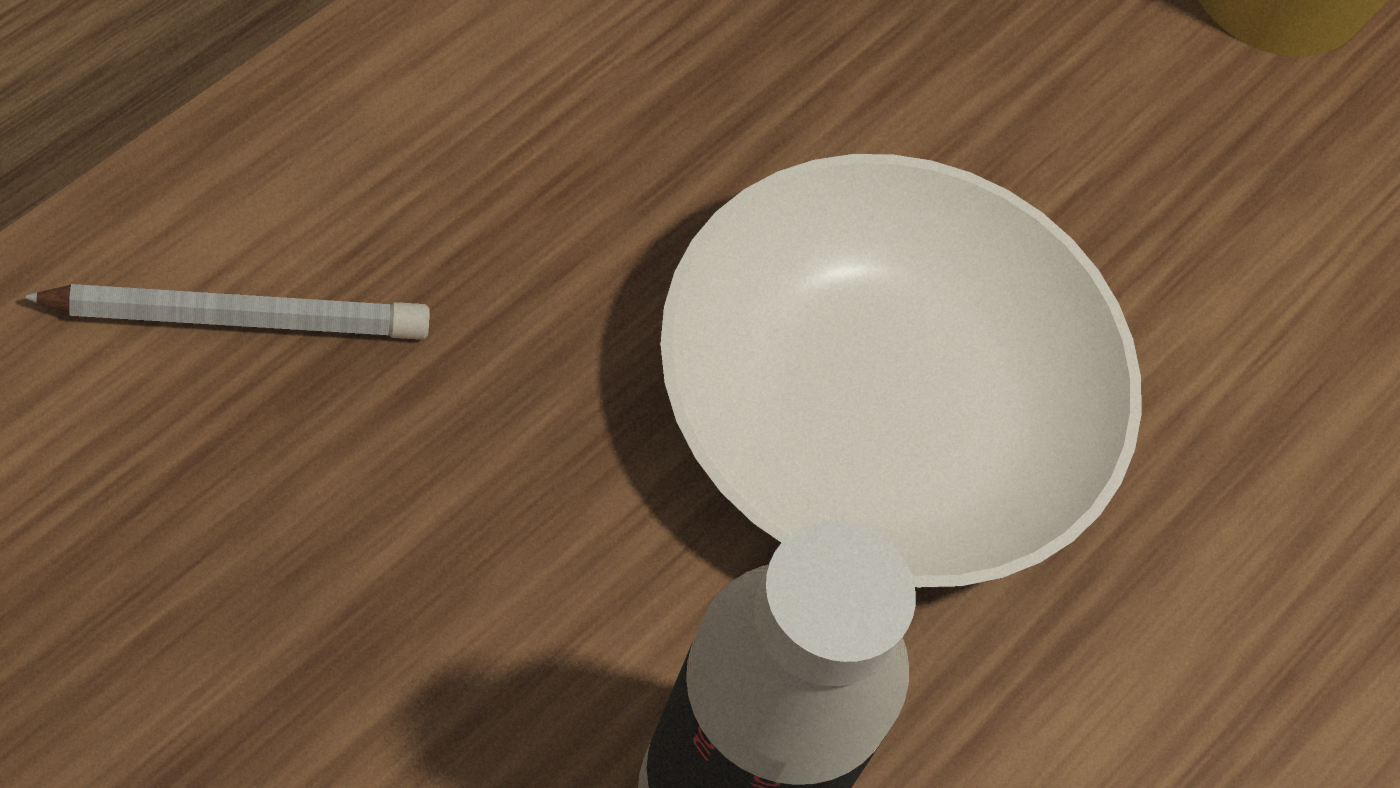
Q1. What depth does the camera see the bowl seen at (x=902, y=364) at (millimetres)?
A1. approximately 645 millimetres

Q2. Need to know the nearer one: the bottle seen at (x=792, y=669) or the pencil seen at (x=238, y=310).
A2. the bottle

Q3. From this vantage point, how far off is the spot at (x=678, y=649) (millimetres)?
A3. approximately 601 millimetres

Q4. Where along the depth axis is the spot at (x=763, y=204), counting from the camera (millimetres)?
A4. approximately 639 millimetres

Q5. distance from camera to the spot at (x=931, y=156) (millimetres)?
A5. approximately 683 millimetres

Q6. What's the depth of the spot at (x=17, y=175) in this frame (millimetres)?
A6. approximately 1648 millimetres

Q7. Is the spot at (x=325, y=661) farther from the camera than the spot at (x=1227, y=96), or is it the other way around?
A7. the spot at (x=1227, y=96)

